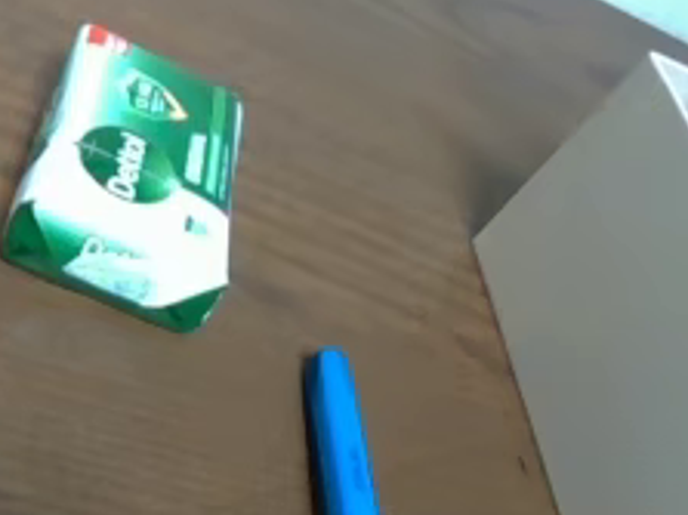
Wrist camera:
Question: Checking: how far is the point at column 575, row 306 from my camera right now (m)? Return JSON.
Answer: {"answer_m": 0.332}

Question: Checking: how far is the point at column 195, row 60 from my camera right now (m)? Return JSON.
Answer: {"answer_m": 0.373}

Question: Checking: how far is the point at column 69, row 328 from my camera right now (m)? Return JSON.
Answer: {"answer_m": 0.254}

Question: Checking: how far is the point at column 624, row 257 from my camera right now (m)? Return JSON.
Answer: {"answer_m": 0.319}

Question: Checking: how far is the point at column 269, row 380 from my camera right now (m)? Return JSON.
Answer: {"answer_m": 0.282}

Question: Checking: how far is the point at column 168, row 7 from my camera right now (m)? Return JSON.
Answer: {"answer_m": 0.387}

